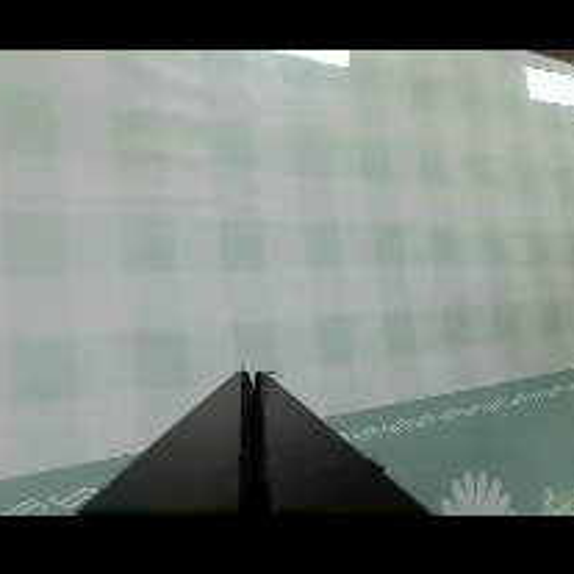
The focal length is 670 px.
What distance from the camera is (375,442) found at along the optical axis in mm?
539

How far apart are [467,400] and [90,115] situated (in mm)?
407

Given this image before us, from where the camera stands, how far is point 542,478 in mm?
657

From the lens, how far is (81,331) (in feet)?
1.347

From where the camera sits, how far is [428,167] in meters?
0.636

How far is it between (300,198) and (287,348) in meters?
0.122

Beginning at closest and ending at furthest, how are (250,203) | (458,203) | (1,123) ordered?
(1,123), (250,203), (458,203)

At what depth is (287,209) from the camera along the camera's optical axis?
525 mm

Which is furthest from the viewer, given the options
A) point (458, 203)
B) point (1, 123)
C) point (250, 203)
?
point (458, 203)

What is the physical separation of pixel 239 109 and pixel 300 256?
123 mm

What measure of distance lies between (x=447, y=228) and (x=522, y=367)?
16.1 centimetres

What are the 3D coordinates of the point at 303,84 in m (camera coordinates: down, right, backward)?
(-0.169, 0.014, -0.557)

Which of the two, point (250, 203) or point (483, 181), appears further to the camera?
point (483, 181)

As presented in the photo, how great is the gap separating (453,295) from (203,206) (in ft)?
0.881

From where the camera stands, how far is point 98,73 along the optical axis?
0.446m

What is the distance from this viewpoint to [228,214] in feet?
1.612

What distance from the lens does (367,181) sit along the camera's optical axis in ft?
1.915

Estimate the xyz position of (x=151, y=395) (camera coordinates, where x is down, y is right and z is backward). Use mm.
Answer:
(71, -89, -431)

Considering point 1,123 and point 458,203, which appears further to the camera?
point 458,203

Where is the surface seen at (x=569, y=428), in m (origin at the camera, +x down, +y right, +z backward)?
(0.146, 0.292, -0.699)

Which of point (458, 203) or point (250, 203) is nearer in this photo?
point (250, 203)

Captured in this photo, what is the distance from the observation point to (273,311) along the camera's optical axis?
501 millimetres

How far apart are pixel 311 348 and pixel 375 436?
9.3cm
